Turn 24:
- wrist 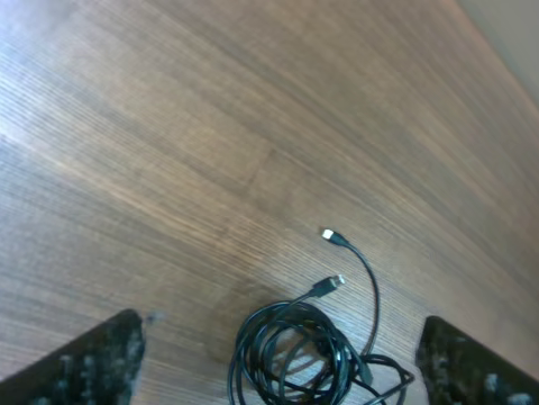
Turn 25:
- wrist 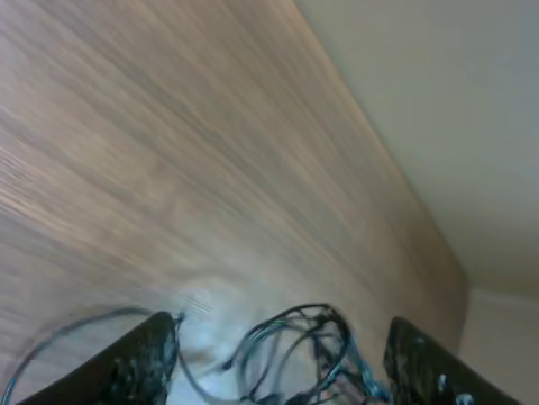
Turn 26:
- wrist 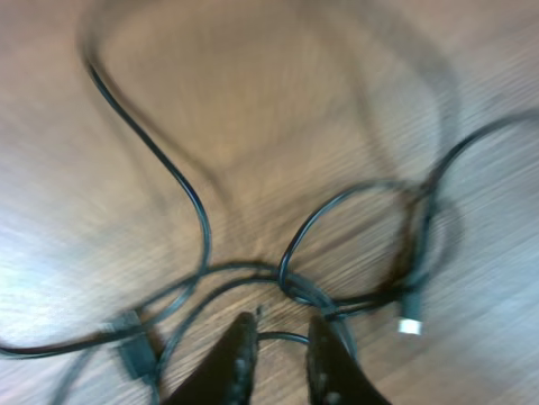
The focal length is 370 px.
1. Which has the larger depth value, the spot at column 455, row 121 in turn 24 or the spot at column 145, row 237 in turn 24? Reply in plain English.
The spot at column 455, row 121 in turn 24 is the farther one.
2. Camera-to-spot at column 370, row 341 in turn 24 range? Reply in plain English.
I'd say 34.9 cm.
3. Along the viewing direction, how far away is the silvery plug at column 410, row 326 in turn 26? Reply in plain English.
I'd say 17.5 cm.
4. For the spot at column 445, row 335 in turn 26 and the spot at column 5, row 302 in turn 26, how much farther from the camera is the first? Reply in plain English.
2.5 cm more distance.
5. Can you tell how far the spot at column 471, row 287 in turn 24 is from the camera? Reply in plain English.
It's roughly 41.9 cm from the lens.
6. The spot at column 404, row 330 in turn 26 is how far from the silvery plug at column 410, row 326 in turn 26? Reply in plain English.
I'd say 0.3 cm.
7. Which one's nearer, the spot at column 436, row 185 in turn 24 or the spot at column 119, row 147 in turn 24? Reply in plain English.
Looks like the spot at column 119, row 147 in turn 24.
